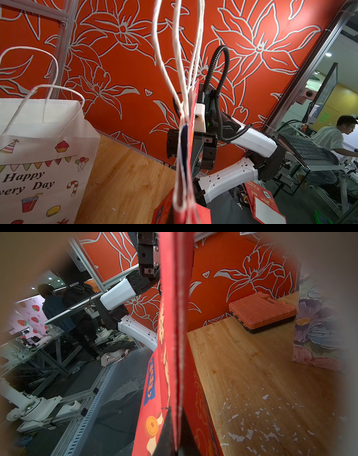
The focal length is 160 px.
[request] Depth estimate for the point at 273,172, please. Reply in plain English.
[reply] The depth is 0.516 m.
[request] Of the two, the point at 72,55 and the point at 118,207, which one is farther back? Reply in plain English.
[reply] It would be the point at 72,55.
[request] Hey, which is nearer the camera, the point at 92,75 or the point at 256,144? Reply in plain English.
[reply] The point at 256,144 is closest.
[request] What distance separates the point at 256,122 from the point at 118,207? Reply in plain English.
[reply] They're about 0.645 m apart.
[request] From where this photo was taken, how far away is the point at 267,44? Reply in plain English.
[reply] Roughly 0.650 m from the viewpoint.
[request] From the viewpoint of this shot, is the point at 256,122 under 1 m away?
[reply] Yes
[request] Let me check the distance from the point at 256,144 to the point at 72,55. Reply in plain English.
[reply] Approximately 0.877 m.
